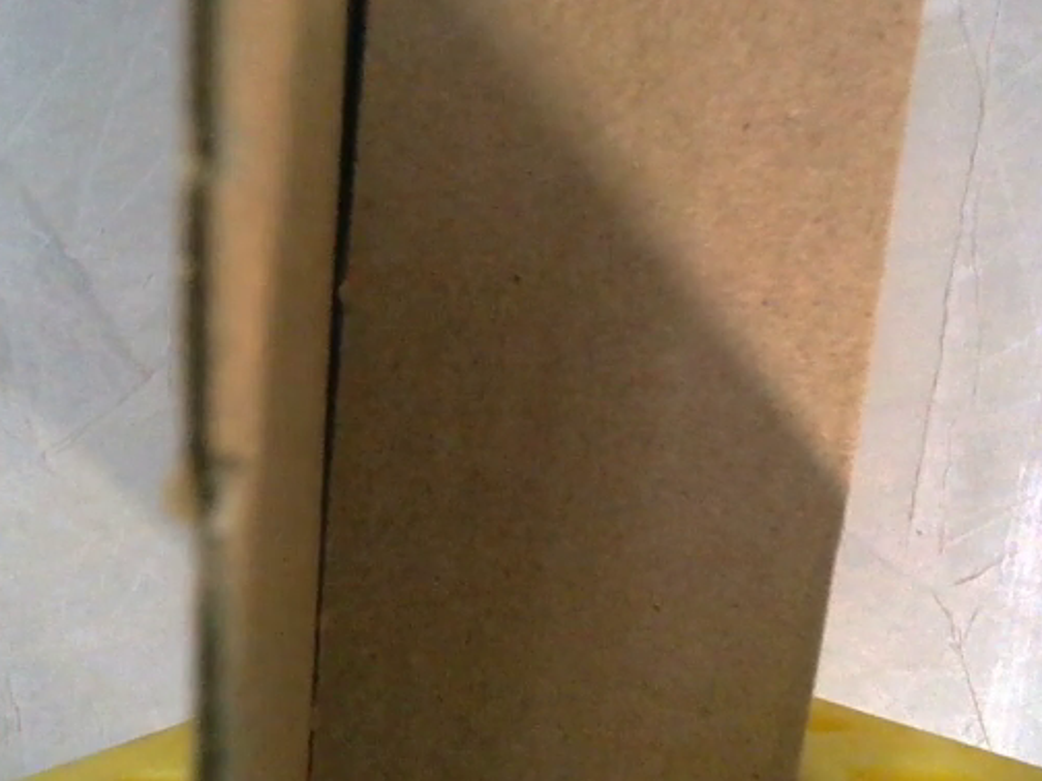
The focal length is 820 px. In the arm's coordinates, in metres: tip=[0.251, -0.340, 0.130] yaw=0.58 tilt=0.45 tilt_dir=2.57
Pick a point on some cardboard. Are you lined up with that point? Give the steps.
Cardboard: at (625, 137)
Spot straight below the gripper: (526, 726)
Gap right in the image ≈ 0.013 m
Gap up in the image ≈ 0.057 m
Image right, in the arm's axes = (cos(yaw), sin(yaw)) = (cos(0.58), sin(0.58)) = (0.836, 0.548)
Image up, in the arm's axes = (-sin(yaw), cos(yaw)) = (-0.548, 0.836)
Move = gap right * image right + gap up * image up = 0.013 * (0.836, 0.548) + 0.057 * (-0.548, 0.836) = (-0.020, 0.055) m
Goal = tip + move = (0.251, -0.340) + (-0.020, 0.055) = (0.231, -0.285) m
Length of the move = sqrt((-0.020)^2 + 0.055^2) = 0.059 m
Lined up (within 0.02 m)? 0.059 >= 0.02, so no
